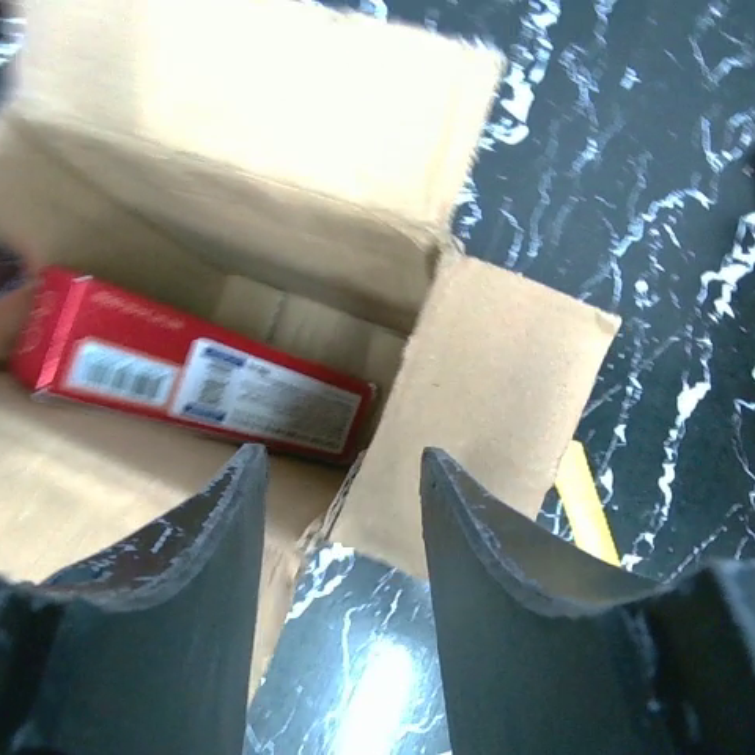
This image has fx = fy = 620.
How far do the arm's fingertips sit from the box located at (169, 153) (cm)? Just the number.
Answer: 12.6
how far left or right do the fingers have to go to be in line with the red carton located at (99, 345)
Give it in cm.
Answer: left: 9.9
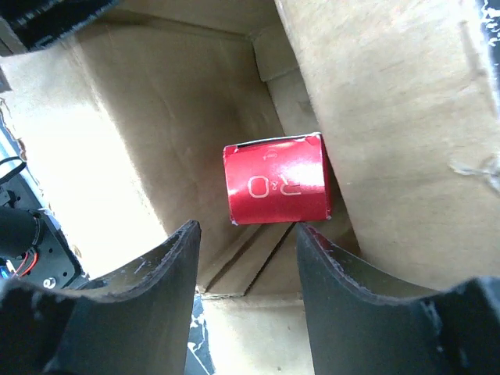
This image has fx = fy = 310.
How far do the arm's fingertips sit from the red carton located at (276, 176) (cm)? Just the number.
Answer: 3.1
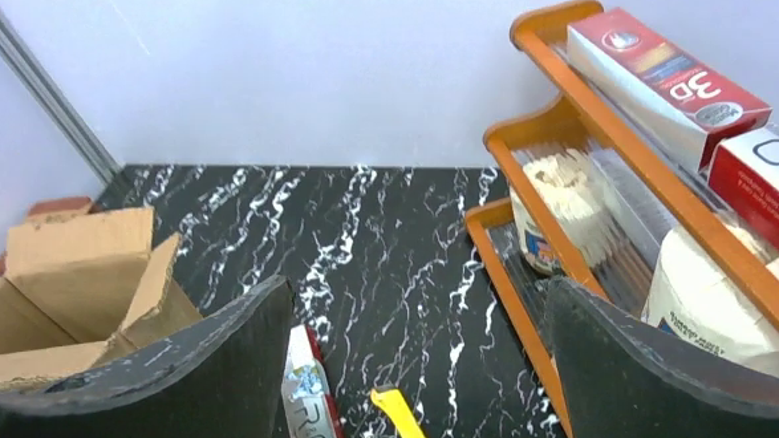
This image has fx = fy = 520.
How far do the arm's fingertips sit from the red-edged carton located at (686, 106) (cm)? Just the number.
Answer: 32.8
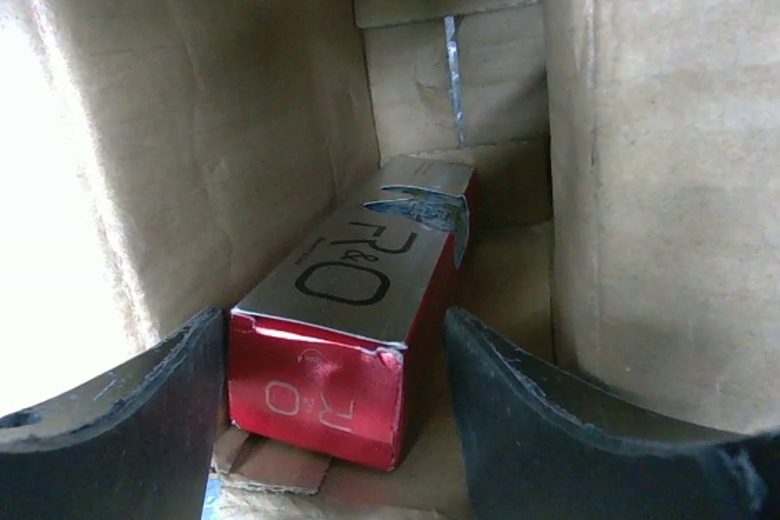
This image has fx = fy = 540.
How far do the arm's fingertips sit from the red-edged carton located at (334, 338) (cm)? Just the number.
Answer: 1.9
